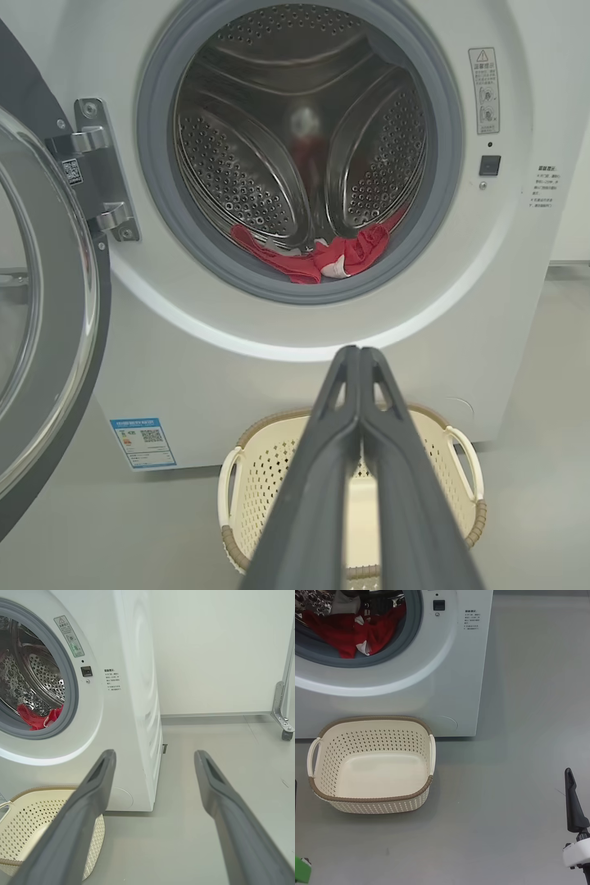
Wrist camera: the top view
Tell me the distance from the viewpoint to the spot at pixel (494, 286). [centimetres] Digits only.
48.1
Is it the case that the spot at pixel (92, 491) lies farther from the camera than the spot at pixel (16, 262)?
yes
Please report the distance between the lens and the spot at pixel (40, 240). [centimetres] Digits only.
31.4
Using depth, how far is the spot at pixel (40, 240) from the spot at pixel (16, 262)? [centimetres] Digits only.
2.7
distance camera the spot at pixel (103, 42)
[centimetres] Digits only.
40.2
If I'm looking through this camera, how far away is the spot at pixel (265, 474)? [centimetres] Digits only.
57.5
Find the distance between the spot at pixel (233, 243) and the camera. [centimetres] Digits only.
54.4
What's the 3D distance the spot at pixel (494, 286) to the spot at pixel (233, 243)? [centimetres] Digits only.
34.0
